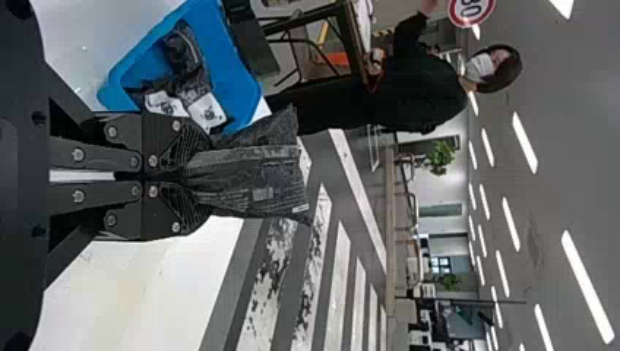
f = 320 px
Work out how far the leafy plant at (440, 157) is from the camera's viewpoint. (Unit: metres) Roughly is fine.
approx. 8.74 m
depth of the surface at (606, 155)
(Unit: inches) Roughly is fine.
approx. 127 in
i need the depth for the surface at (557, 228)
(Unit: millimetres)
approx. 4423 mm
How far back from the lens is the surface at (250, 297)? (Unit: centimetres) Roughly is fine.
approx. 203 cm
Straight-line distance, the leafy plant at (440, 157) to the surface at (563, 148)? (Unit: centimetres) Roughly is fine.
approx. 467 cm
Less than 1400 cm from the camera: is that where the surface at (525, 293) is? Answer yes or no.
yes
